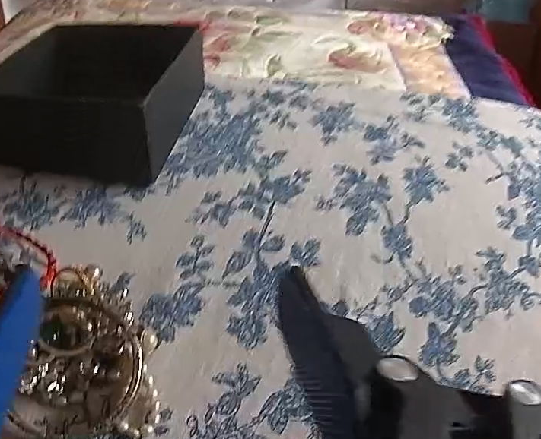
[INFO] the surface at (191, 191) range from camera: 0.27 meters
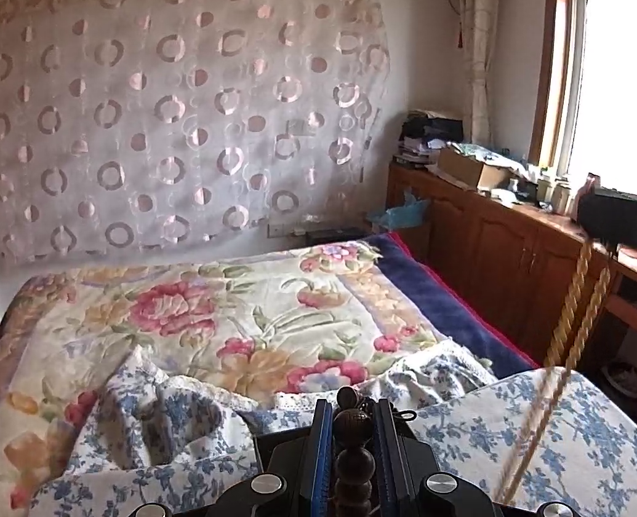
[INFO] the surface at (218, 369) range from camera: 0.81 meters
